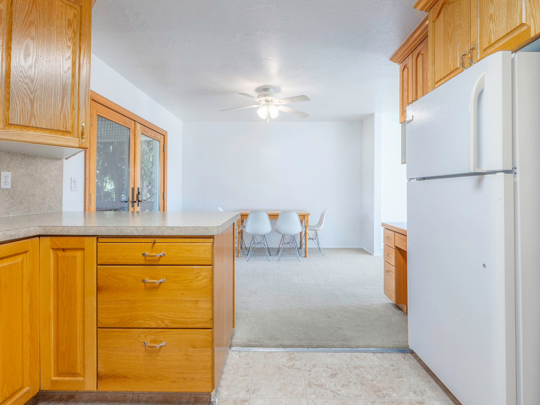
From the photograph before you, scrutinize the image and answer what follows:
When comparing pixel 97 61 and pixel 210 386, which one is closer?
pixel 210 386

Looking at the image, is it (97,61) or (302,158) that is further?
(302,158)

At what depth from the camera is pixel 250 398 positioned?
1533mm

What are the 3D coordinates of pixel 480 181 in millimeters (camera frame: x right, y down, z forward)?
(835, -82, 1272)

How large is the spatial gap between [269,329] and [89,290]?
1.32 meters

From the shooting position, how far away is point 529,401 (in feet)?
3.82

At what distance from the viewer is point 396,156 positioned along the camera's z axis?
17.9 ft

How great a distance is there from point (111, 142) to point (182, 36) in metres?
1.39

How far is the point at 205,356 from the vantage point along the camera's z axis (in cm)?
140

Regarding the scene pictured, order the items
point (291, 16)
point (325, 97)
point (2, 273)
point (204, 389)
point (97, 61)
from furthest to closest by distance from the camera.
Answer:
point (325, 97), point (97, 61), point (291, 16), point (204, 389), point (2, 273)

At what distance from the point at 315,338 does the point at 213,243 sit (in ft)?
3.94

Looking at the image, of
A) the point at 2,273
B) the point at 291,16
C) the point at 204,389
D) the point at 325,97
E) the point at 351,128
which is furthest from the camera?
the point at 351,128

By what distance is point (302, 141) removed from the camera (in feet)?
18.7

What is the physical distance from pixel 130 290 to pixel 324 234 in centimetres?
464

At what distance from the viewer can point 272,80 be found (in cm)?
353

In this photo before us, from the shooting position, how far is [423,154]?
169 centimetres

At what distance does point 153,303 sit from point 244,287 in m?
1.99

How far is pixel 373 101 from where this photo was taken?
4448mm

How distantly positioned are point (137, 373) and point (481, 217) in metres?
1.60

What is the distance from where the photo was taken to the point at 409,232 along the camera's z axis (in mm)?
1902

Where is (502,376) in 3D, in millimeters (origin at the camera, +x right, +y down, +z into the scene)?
(858, 642, 1185)

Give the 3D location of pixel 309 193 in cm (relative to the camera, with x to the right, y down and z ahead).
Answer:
(72, -17, 574)

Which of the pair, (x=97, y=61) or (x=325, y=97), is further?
(x=325, y=97)
